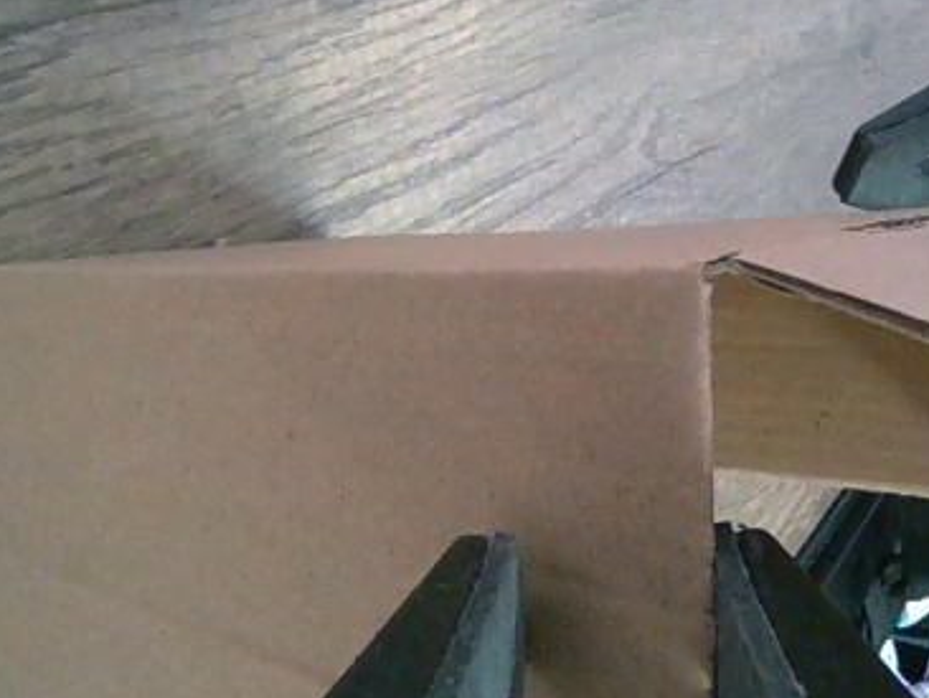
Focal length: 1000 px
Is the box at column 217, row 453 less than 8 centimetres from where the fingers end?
Yes
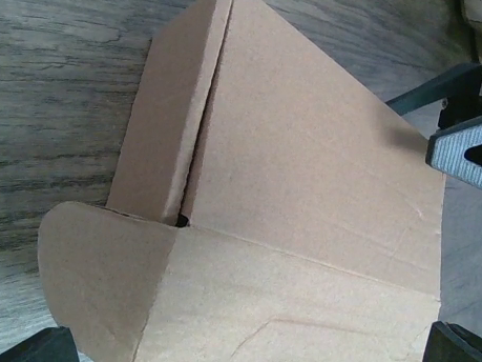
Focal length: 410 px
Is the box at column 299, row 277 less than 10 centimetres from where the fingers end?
Yes
